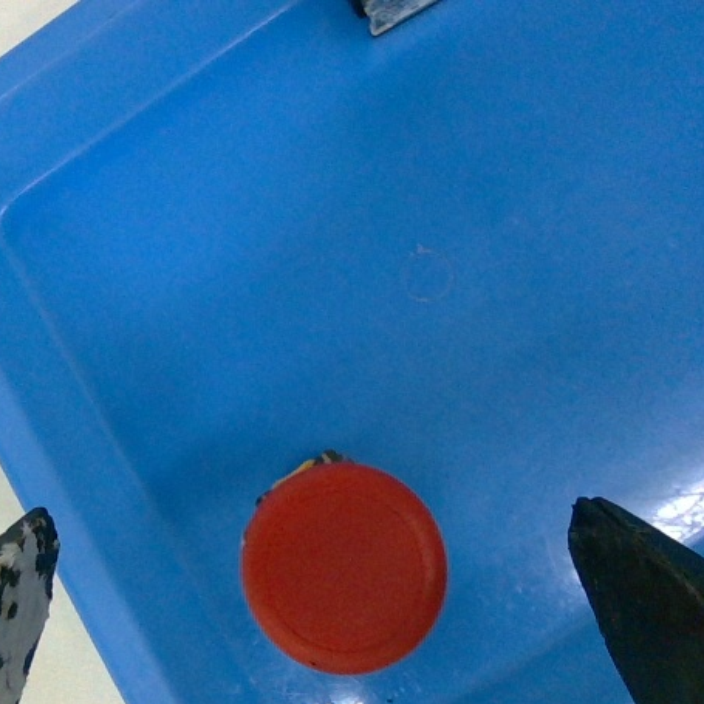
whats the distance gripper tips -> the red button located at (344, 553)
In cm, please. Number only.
1.9
